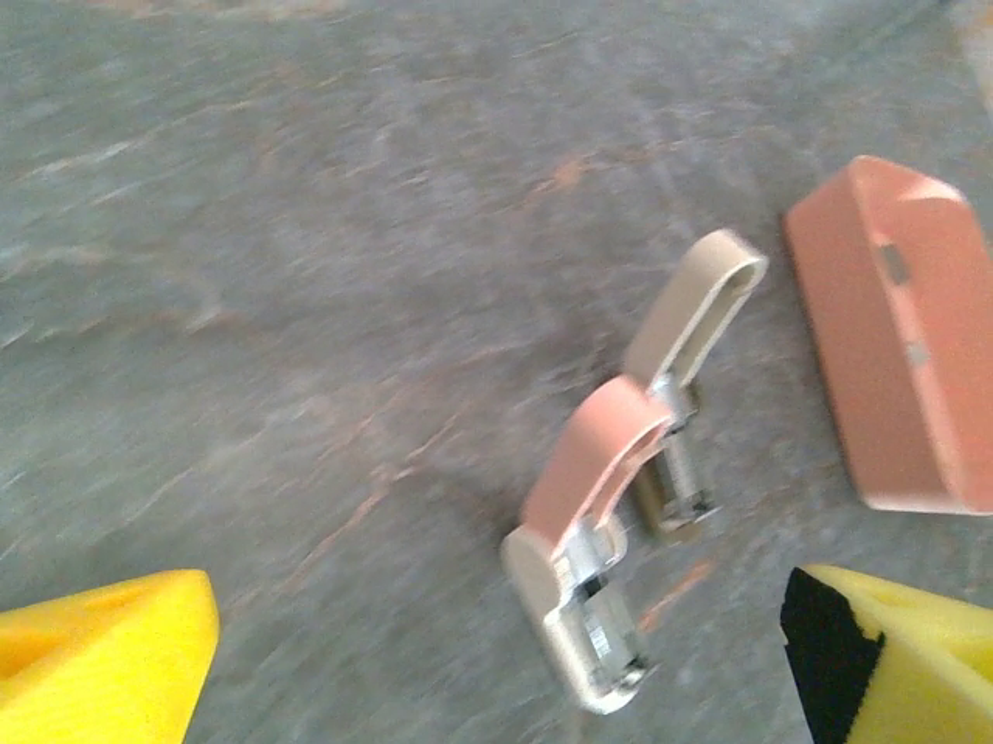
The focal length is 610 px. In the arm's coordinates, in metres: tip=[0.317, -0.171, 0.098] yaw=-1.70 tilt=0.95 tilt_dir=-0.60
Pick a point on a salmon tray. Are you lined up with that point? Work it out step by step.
Salmon tray: pixel (869, 388)
Going straight down, the gripper lands at: (328, 599)
Error right in the picture ≈ 0.242 m
Error up in the picture ≈ 0.092 m
Picture right, in the arm's axes = (cos(yaw), sin(yaw)) = (cos(-1.70), sin(-1.70)) = (-0.129, -0.992)
Picture up, in the arm's axes = (-sin(yaw), cos(yaw)) = (0.992, -0.129)
Move = error right × picture right + error up × picture up = 0.242 × (-0.129, -0.992) + 0.092 × (0.992, -0.129) = (0.060, -0.252) m
New position = tip + move = (0.317, -0.171) + (0.060, -0.252) = (0.377, -0.423) m
Distance to move = √(0.060² + (-0.252)²) = 0.259 m
Lined up (within 0.02 m)? 0.259 ≥ 0.02, so no
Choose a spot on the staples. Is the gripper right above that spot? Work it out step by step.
Staples: pixel (896, 261)
Going straight down, the gripper lands at: (328, 599)
Error right in the picture ≈ 0.339 m
Error up in the picture ≈ 0.197 m
Picture right, in the arm's axes = (cos(yaw), sin(yaw)) = (cos(-1.70), sin(-1.70)) = (-0.129, -0.992)
Picture up, in the arm's axes = (-sin(yaw), cos(yaw)) = (0.992, -0.129)
Move = error right × picture right + error up × picture up = 0.339 × (-0.129, -0.992) + 0.197 × (0.992, -0.129) = (0.152, -0.362) m
New position = tip + move = (0.317, -0.171) + (0.152, -0.362) = (0.469, -0.533) m
Distance to move = √(0.152² + (-0.362)²) = 0.393 m
Lined up (within 0.02 m)? 0.393 ≥ 0.02, so no
